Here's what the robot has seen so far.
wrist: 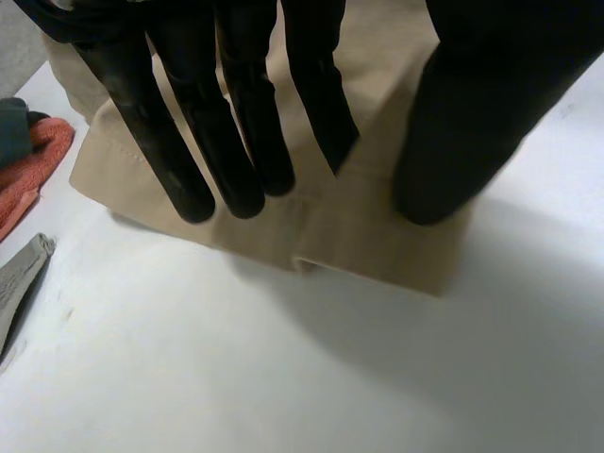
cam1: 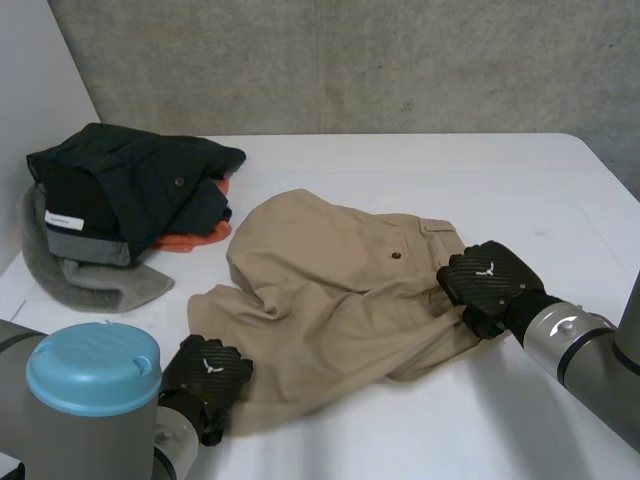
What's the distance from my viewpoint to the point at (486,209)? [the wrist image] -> roughly 12.0 centimeters
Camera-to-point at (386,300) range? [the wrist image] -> roughly 12.0 centimeters
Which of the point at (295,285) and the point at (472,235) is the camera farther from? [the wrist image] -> the point at (295,285)
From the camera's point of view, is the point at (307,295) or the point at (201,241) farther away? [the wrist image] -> the point at (201,241)
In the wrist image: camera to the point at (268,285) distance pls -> roughly 14.3 centimeters
